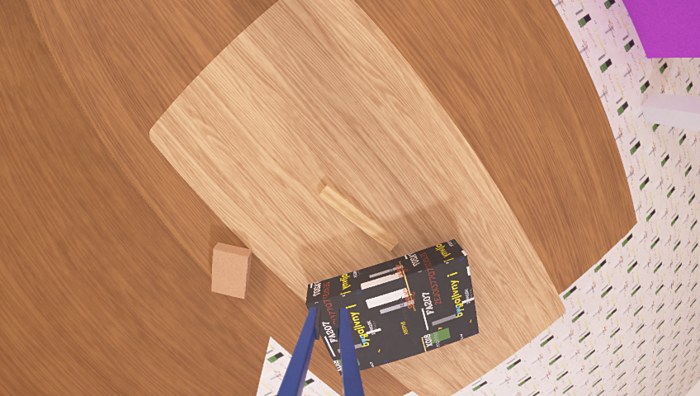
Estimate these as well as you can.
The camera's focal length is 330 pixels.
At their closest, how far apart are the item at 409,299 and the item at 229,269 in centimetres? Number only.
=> 7.6
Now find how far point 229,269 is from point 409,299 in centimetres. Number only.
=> 21.9
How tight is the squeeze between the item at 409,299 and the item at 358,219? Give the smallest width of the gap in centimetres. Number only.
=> 1.6
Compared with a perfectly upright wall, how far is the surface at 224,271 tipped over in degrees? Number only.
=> 90
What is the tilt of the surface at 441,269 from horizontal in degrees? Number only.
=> 1
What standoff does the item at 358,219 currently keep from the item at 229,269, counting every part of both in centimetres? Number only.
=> 11.0
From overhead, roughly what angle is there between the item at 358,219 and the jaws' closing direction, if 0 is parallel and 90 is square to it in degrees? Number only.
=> 39
